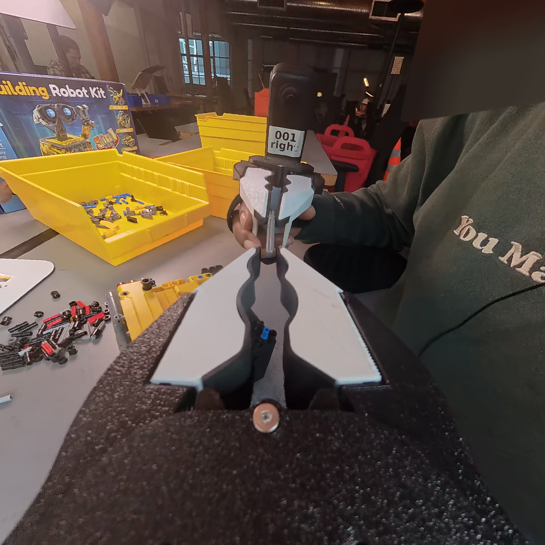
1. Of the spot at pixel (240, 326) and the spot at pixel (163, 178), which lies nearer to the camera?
spot at pixel (240, 326)
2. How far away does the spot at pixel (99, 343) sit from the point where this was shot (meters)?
0.249
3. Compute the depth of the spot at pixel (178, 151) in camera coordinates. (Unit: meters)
0.763
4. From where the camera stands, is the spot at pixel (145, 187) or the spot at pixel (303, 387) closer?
spot at pixel (303, 387)
